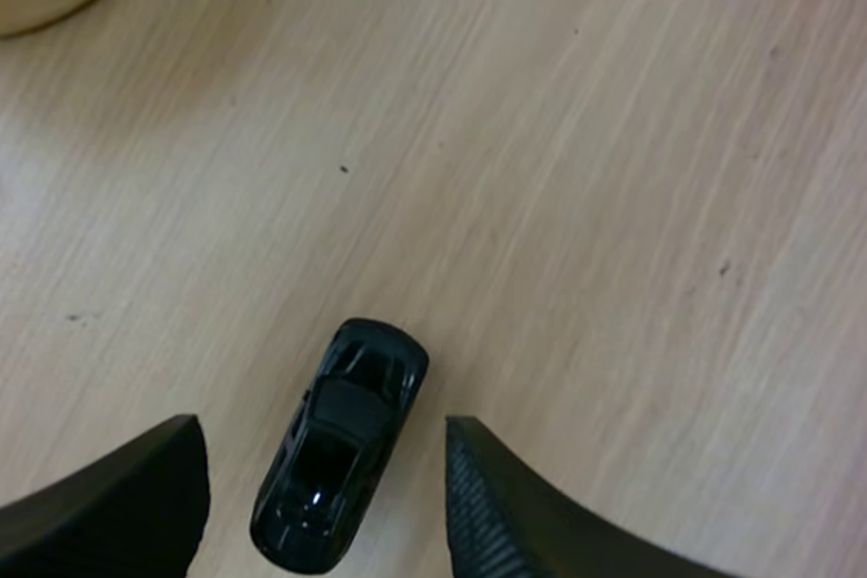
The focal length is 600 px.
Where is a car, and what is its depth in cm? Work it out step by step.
Pixel: (340, 451)
Edge pixels: (281, 567), (393, 326)
Size in pixels = √((393 − 281)² + (567 − 326)²) = 266 px
Physical size ≈ 6.6 cm
Distance = focal length × physical size ÷ size in pixels = 600 × 6.6 ÷ 266 = 14.9 cm
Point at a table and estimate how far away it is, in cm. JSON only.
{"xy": [635, 136], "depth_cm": 17.1}
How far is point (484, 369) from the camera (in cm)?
16.8
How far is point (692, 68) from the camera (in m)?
0.171
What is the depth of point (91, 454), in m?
0.177
